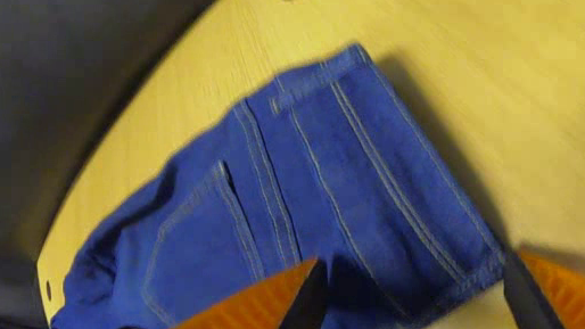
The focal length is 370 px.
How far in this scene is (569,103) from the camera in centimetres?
13.1

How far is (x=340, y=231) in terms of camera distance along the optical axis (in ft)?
0.528

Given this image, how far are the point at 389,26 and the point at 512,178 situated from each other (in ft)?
0.467

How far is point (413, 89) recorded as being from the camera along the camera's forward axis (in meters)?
0.191

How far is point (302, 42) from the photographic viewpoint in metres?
0.274

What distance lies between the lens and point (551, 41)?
0.143 meters

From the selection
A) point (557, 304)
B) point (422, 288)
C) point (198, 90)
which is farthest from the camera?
point (198, 90)

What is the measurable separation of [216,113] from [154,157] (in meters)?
0.107

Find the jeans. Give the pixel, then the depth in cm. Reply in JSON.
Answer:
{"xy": [299, 186], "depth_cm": 18.4}

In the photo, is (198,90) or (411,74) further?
(198,90)

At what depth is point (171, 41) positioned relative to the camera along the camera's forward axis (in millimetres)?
443

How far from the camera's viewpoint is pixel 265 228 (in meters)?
0.194

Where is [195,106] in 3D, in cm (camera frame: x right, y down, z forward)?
(-9.8, -6.0, 34.8)

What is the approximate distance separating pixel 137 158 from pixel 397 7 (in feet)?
1.091

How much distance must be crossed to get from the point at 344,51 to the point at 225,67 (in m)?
0.185

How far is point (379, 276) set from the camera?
0.145 meters

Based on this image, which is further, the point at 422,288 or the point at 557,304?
the point at 422,288

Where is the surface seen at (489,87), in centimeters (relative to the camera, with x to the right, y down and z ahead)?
(10.0, -4.4, 16.2)
